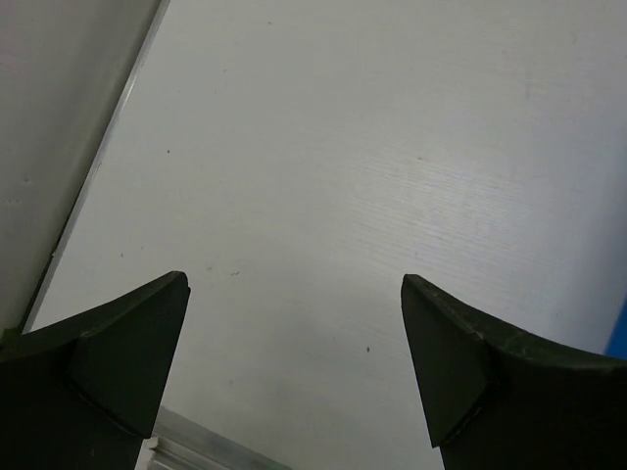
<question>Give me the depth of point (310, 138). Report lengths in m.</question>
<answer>around 0.363 m</answer>
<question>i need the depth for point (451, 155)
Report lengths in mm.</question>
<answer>around 341 mm</answer>
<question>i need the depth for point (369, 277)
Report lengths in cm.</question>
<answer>around 33.8 cm</answer>
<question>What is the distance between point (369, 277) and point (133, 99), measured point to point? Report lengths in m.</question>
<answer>around 0.306 m</answer>
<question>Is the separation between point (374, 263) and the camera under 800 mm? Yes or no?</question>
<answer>yes</answer>
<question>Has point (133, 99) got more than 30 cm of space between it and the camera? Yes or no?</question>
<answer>yes</answer>
